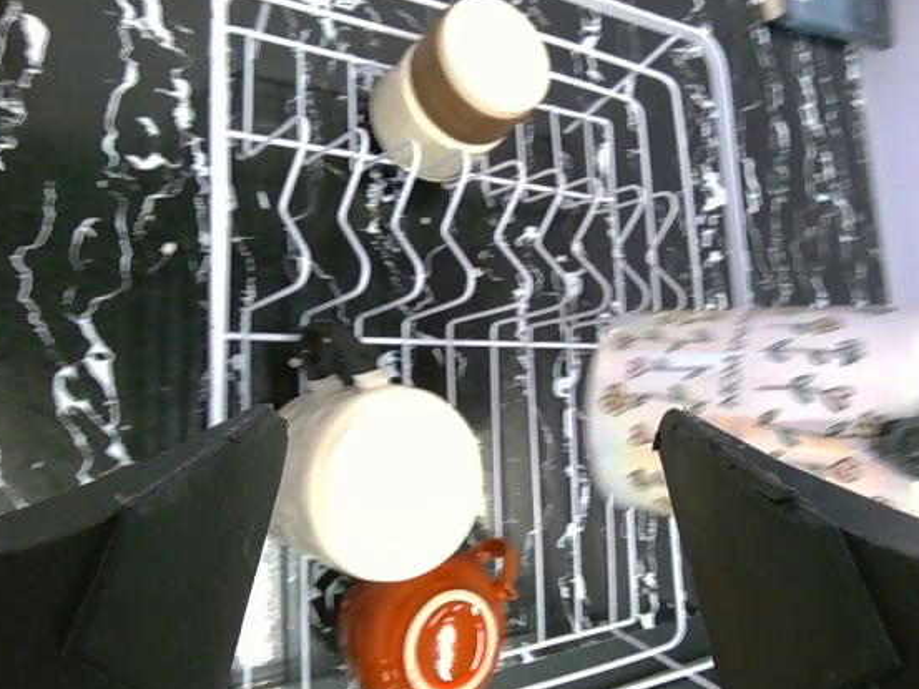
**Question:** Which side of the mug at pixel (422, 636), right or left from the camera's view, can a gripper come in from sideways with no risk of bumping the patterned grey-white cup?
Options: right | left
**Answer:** left

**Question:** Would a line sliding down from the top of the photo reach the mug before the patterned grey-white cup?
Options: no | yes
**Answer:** no

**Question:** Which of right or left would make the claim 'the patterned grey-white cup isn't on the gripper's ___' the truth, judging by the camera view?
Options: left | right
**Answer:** left

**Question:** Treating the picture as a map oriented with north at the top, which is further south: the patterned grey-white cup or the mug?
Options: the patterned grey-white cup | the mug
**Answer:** the mug

